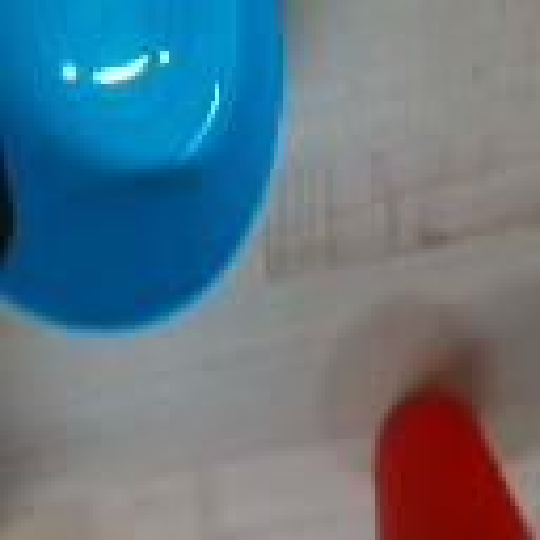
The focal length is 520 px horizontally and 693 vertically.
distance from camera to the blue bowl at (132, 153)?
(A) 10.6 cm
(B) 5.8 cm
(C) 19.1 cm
(C)

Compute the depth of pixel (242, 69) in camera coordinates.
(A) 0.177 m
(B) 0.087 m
(A)

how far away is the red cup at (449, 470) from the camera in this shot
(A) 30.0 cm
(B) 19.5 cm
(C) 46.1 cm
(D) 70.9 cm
(B)

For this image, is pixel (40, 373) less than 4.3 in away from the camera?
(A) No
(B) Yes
(A)

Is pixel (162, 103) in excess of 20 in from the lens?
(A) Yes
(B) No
(B)

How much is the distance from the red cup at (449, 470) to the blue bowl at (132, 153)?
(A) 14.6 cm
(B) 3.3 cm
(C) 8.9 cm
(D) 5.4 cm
(A)

